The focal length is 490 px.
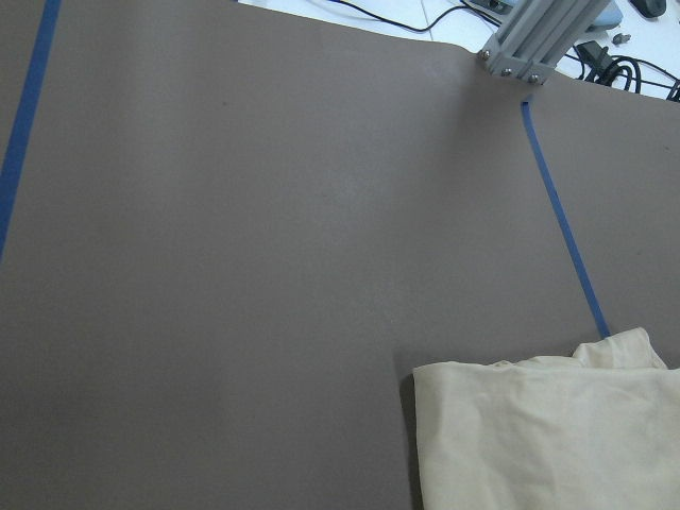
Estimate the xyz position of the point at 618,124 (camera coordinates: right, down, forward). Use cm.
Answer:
(28.9, -13.8, 51.2)

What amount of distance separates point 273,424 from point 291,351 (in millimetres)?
42

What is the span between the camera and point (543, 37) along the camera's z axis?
1.451ft

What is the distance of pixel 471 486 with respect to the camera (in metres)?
0.281

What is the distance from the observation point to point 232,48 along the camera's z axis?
38.2 cm

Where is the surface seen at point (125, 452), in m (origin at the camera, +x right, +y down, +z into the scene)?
(-0.102, 0.092, 0.234)

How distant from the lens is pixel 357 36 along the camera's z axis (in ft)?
1.439

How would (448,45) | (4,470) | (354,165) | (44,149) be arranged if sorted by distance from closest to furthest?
1. (4,470)
2. (44,149)
3. (354,165)
4. (448,45)

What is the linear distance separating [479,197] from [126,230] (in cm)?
26.1

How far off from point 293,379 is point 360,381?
0.040 meters

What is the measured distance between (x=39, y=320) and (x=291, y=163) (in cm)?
18.3

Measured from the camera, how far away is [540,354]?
342 mm

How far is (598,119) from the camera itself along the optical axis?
1.653 ft

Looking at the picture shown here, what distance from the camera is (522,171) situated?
42.6cm

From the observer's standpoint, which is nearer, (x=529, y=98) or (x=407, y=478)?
(x=407, y=478)

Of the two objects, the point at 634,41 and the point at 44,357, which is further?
the point at 634,41

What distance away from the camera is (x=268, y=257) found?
12.12 inches
